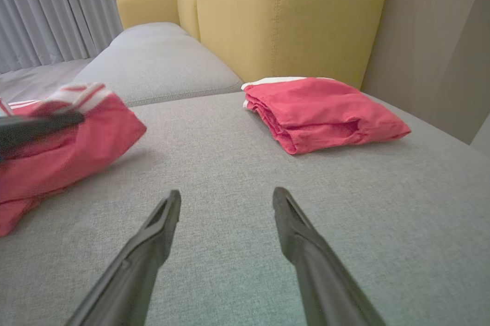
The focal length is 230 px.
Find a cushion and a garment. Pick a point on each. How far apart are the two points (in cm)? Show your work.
Cushion: pixel (156, 66), depth ≈ 71.9 cm
Garment: pixel (318, 115), depth ≈ 25.7 cm
Gap across the image ≈ 42.9 cm
Depth gap = 71.9 − 25.7 = 46.2 cm
Distance = √(gap across the image² + depth gap²) = √(42.9² + 46.2²) = 63.0 cm
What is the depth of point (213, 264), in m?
0.172
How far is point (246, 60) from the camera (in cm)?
66.9
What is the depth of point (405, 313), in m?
0.144
